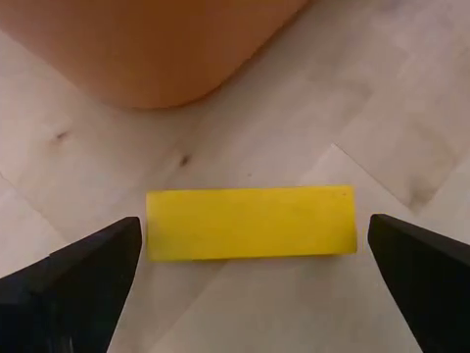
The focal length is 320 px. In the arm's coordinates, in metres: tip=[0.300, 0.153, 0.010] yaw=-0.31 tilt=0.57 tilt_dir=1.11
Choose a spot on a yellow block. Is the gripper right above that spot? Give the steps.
Yellow block: at (251, 223)
Going straight down, the gripper lands at: (252, 235)
Gap right in the picture ≈ 0.000 m
Gap up in the picture ≈ 0.004 m
Picture right, in the arm's axes = (cos(yaw), sin(yaw)) = (cos(-0.31), sin(-0.31)) = (0.952, -0.305)
Picture up, in the arm's axes = (-sin(yaw), cos(yaw)) = (0.305, 0.952)
Move = gap right * picture right + gap up * picture up = 0.000 * (0.952, -0.305) + 0.004 * (0.305, 0.952) = (0.001, 0.004) m
Target = tip + move = (0.300, 0.153) + (0.001, 0.004) = (0.301, 0.157) m
Distance to move = sqrt(0.001^2 + 0.004^2) = 0.004 m
Lined up (within 0.02 m)? 0.004 < 0.02, so yes
